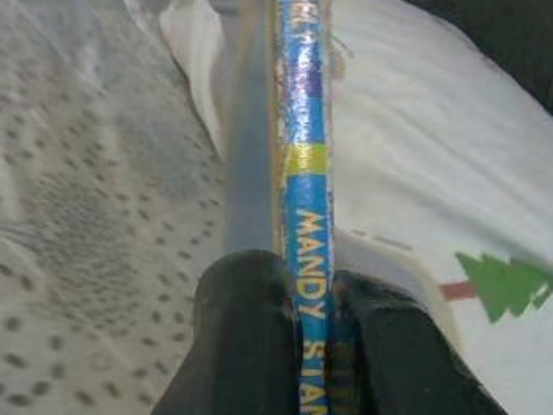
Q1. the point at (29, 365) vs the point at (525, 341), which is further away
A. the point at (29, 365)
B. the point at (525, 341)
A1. B

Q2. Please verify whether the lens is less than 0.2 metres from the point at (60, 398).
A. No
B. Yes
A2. A

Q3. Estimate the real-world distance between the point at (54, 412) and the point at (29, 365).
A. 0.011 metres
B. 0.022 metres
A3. B

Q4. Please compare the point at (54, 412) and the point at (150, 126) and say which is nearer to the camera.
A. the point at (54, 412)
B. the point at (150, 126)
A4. A

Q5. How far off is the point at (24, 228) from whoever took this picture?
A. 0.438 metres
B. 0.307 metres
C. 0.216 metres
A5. B

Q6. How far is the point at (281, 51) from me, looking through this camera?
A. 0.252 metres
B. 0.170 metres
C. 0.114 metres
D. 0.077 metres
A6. C

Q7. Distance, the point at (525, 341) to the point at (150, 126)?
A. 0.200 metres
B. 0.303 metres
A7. B

